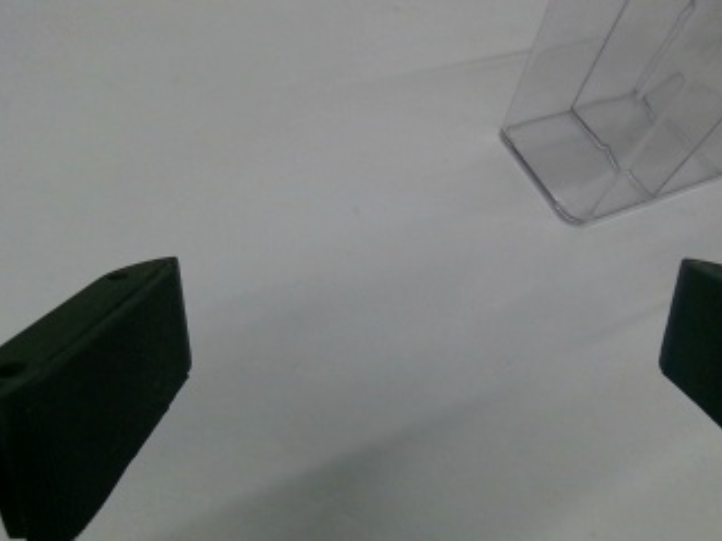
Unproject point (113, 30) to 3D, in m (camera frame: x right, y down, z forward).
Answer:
(-0.117, -0.114, 0.239)

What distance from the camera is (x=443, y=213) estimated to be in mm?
192

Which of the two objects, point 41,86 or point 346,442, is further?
point 41,86

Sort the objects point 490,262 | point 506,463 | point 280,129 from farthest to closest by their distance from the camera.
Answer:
point 280,129 → point 490,262 → point 506,463

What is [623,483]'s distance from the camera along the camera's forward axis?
143 mm

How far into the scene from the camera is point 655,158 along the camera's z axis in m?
0.168

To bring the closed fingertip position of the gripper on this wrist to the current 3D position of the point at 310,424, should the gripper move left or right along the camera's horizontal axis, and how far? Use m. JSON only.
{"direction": "left", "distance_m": 0.032}

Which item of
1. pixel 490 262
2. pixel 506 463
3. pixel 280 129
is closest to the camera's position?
pixel 506 463

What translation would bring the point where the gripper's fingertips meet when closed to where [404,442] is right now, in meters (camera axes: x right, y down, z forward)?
(-0.004, 0.044, 0.033)

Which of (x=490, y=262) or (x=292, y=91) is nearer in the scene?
(x=490, y=262)

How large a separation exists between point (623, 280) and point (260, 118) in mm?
163

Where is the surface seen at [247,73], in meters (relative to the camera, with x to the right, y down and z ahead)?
(-0.052, -0.091, 0.229)

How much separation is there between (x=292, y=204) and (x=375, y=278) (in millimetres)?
45

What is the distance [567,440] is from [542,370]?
2.3 centimetres

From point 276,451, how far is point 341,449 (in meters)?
0.019

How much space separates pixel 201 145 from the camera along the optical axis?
20.4 centimetres

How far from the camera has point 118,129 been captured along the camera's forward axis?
8.11 inches

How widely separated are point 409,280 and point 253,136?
9.2 centimetres

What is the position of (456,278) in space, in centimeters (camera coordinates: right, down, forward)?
(3.5, 0.3, 17.7)

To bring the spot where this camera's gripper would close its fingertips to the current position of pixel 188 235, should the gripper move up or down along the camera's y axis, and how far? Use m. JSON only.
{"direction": "up", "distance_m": 0.020}

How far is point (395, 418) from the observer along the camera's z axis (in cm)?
15.0

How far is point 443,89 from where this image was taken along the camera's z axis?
0.232m

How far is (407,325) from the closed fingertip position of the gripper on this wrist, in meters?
0.055

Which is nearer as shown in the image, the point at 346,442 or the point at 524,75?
the point at 346,442

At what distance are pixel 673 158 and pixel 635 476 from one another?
0.114 m

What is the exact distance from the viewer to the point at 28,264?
0.561 ft

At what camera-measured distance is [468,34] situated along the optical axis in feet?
0.838
